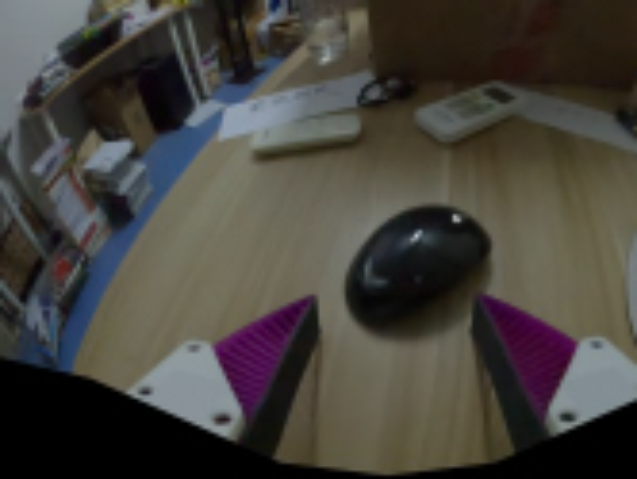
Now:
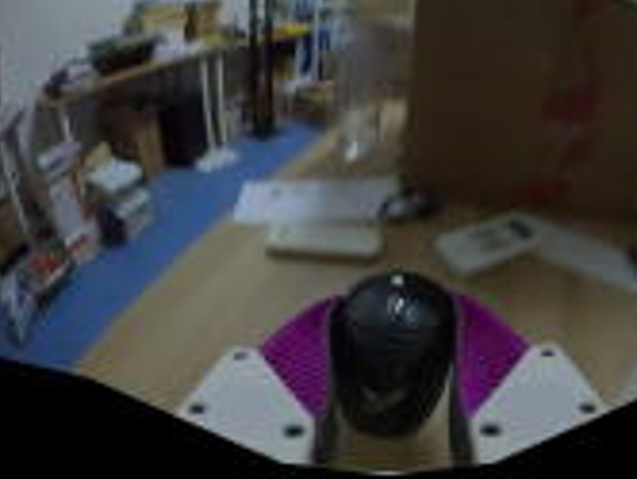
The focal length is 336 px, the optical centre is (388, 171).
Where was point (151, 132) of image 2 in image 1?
[135, 104]
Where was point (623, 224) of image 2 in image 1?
[607, 89]
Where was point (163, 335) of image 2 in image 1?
[164, 259]
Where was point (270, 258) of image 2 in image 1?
[257, 162]
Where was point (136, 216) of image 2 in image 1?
[137, 189]
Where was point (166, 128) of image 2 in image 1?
[149, 96]
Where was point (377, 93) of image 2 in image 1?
[341, 1]
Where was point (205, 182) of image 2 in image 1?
[196, 135]
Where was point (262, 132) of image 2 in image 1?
[243, 75]
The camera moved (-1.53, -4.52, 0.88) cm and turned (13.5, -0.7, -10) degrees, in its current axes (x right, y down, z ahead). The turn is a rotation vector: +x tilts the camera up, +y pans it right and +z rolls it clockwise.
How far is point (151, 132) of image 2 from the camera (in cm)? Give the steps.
In image 1: (135, 104)
Lens distortion: too large to triangulate
Estimated depth ~ 169.6 cm
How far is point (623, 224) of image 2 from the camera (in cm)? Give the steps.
In image 1: (607, 89)
Lens distortion: too large to triangulate
Estimated depth ~ 41.7 cm
